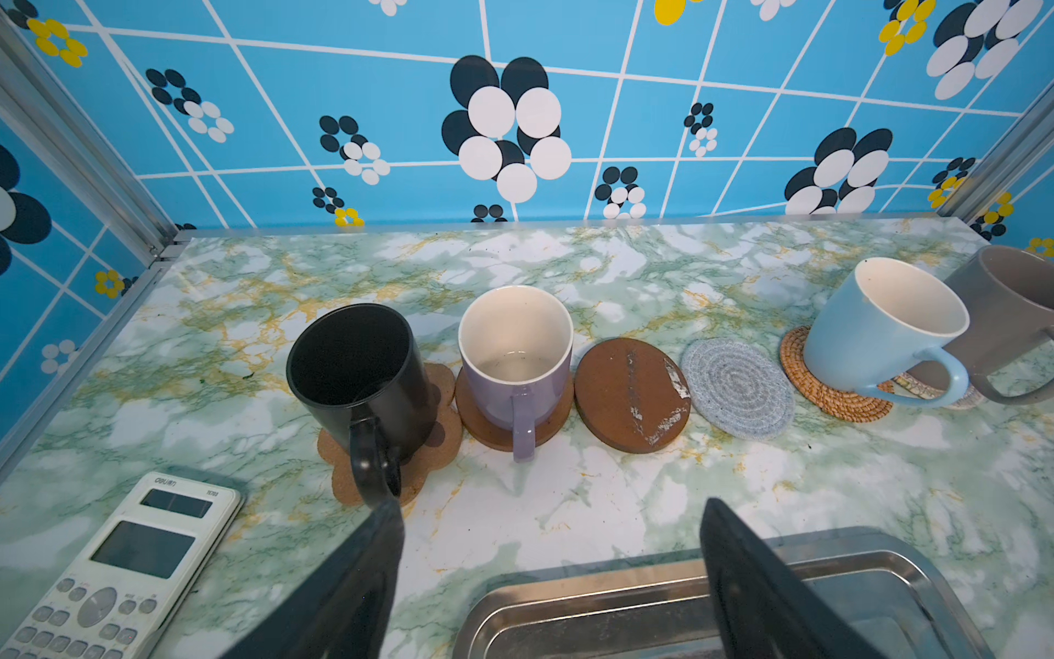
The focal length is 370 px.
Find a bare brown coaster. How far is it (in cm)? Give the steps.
Position in the image: (631, 385)
Edges: (576, 395), (689, 395)
Span in pixels = 689 − 576 = 113 px
Physical span ≈ 10.6 cm
Depth = focal length × physical span ÷ span in pixels = 370 × 10.6 ÷ 113 = 34.7 cm
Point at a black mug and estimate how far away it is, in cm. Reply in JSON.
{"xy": [357, 378], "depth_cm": 31.0}
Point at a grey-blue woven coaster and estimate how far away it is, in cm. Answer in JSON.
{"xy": [741, 390], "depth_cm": 35.9}
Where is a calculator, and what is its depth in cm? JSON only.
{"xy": [107, 607], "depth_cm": 23.1}
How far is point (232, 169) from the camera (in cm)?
45.6
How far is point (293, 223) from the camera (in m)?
0.515
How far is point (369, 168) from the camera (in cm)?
47.4
